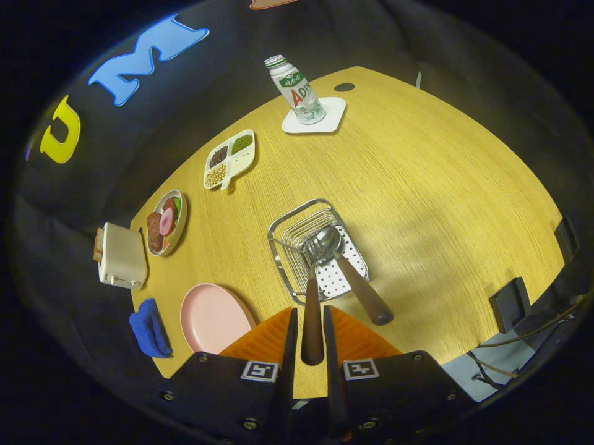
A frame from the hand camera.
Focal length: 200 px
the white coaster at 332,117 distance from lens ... 37.4 centimetres
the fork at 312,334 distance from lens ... 10.3 centimetres
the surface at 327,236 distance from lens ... 26.6 centimetres
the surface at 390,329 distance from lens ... 21.2 centimetres
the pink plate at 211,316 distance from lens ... 32.1 centimetres
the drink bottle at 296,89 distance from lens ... 30.3 centimetres
